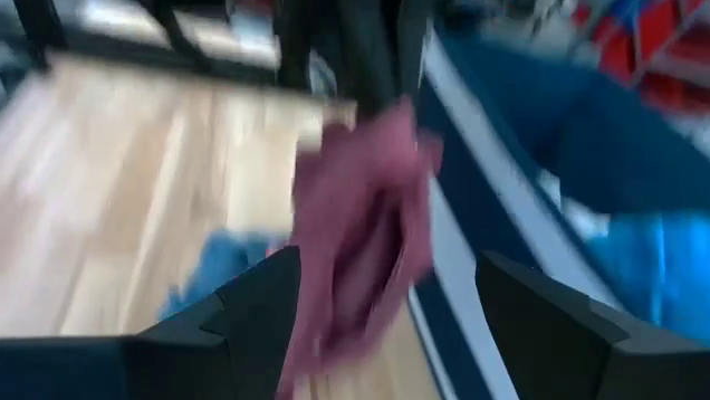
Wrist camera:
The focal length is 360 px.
From the camera, pixel <585, 31> is more distant than pixel <449, 112> by 2577 mm.
From the camera, pixel <89, 105> is more distant than pixel <621, 302> by 314 mm.
From the camera, pixel <330, 105> is more distant than pixel <540, 93> by 234 mm.
Measured point to point, pixel <540, 93> and pixel <249, 75> are 462 mm apart.
